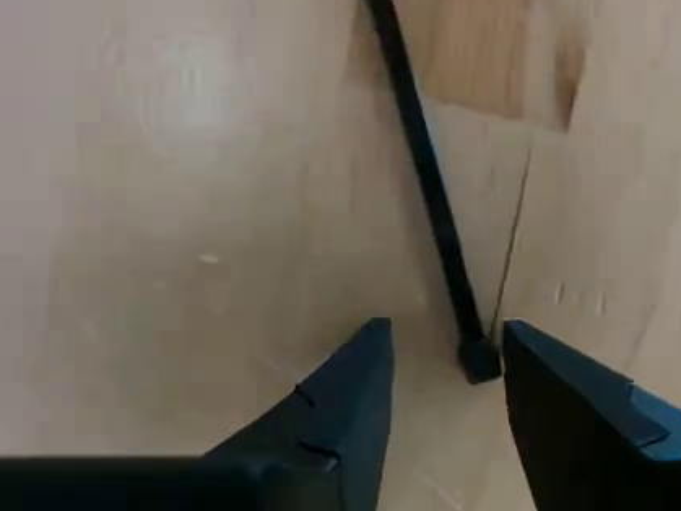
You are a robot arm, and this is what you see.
Query: how far between point (147, 422) and the thin black plastic ziptie at (421, 158)
(Unit: cm) Leave out the unit.
Result: 7.5
Query: how far between point (623, 412) and point (223, 43)
(Unit: cm) Leave out the unit.
Result: 8.6
Query: how far between point (72, 272) and point (628, 290)
(Unit: cm) Leave out the unit.
Result: 10.8
